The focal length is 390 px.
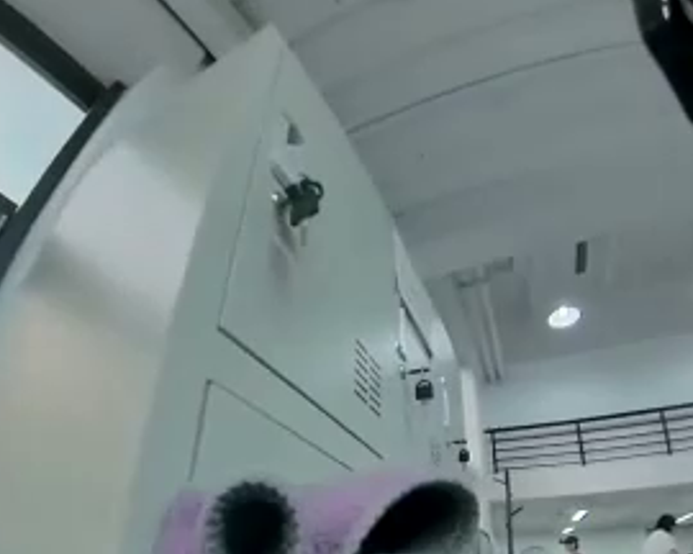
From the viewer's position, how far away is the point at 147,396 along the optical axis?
138 mm

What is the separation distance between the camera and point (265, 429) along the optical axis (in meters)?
0.201

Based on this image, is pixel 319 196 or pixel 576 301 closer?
pixel 319 196

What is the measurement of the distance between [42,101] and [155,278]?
1.245m

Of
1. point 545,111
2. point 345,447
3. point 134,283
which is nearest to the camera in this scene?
point 134,283

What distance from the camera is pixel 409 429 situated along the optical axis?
46.5 cm

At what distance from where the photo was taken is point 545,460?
5799mm

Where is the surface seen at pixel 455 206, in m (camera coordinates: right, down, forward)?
(0.507, -0.338, 1.932)

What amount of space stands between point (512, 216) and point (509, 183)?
19.2cm

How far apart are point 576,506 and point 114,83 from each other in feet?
24.630

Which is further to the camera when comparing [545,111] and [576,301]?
[576,301]

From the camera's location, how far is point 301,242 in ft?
1.067

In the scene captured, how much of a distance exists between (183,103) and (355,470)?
1.449 feet

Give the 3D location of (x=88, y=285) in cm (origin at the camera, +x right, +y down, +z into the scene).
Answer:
(-19.0, -0.5, 25.7)

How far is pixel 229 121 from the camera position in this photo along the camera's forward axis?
0.967 ft

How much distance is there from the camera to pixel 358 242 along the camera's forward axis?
0.472 m

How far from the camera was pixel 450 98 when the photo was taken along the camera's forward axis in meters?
1.608

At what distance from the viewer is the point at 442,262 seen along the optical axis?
1885 mm

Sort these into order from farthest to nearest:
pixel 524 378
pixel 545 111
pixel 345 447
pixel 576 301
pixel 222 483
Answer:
pixel 524 378, pixel 576 301, pixel 545 111, pixel 345 447, pixel 222 483

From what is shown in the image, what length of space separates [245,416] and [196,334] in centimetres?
5.2

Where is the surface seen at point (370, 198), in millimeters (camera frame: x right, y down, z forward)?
(36, -114, 601)

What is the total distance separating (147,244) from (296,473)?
174 millimetres

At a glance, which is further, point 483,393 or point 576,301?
point 483,393
